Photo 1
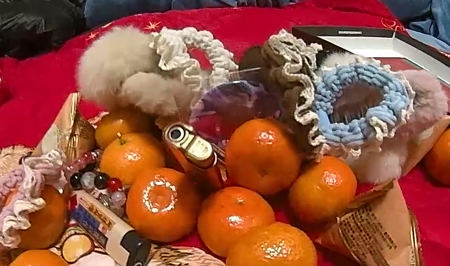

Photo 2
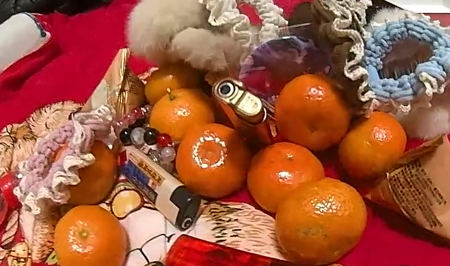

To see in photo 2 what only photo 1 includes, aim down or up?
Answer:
Up
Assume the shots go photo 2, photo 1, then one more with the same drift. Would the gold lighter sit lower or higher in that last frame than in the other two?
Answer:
Lower
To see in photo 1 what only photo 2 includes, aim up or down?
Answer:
Down
